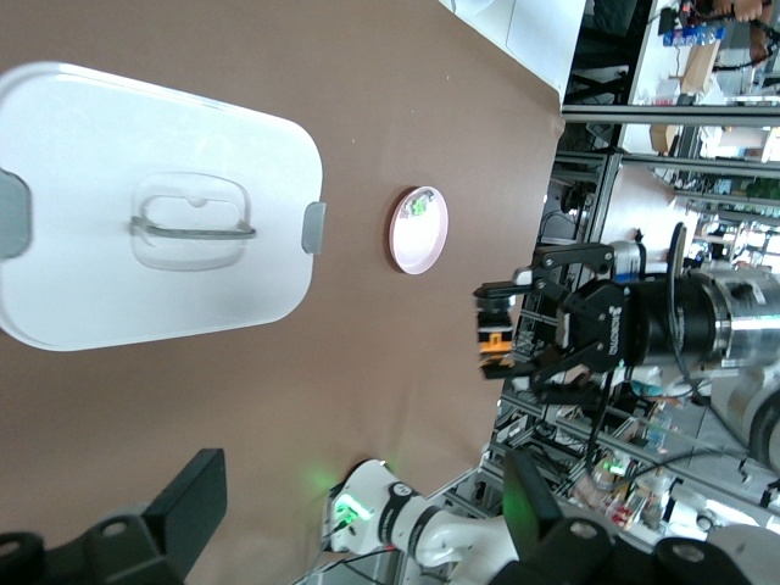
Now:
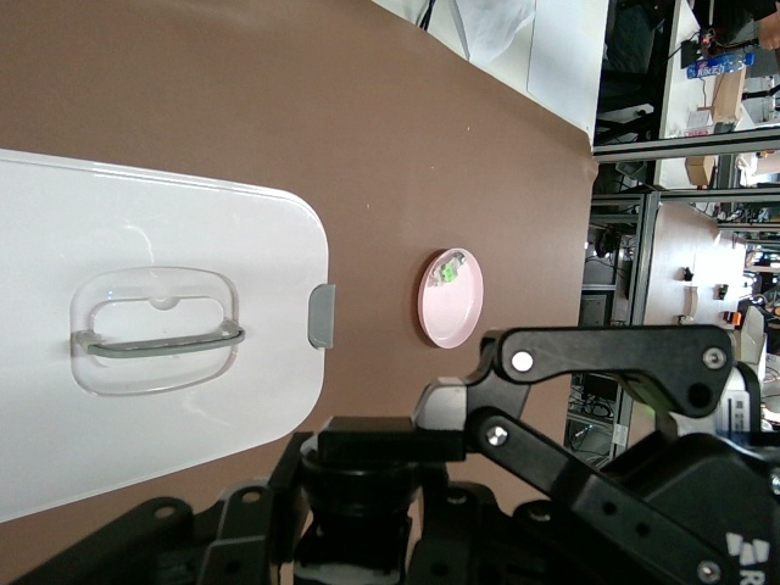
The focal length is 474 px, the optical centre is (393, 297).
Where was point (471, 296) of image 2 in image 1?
[436, 231]
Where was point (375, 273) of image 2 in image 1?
[355, 201]
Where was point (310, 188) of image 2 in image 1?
[305, 119]
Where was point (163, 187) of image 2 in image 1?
[201, 109]
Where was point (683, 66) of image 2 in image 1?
[660, 33]
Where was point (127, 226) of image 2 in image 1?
[173, 138]
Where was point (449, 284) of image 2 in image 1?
[417, 218]
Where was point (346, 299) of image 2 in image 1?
[329, 221]
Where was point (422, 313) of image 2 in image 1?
[392, 240]
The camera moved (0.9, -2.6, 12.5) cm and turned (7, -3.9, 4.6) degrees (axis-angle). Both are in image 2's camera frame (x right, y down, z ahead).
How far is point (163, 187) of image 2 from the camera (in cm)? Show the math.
In image 1: (201, 109)
Lens distortion: small
Corrected for the turn = (201, 109) rotated by (-7, 3.9, -4.6) degrees = (233, 190)
Disparity in x = 233 − 163 = 70 px
Pixels from centre = 233 − 393 = -160 px
Depth = (focal length × move right − pixels from centre × move ahead) / disparity = (474 × 0.9 − (-160) × 12.5) / 70 = (426.6 − (-2000)) / 70 = 2426.6 / 70 = 34.7 cm
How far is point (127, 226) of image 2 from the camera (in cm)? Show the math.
In image 1: (173, 138)
Lens distortion: small
Corrected for the turn = (173, 138) rotated by (-7, 3.9, -4.6) degrees = (208, 219)
Disparity in x = 208 − 127 = 81 px
Pixels from centre = 208 − 393 = -185 px
Depth = (focal length × move right − pixels from centre × move ahead) / disparity = (474 × 0.9 − (-185) × 12.5) / 81 = (426.6 − (-2312.5)) / 81 = 2739.1 / 81 = 33.8 cm
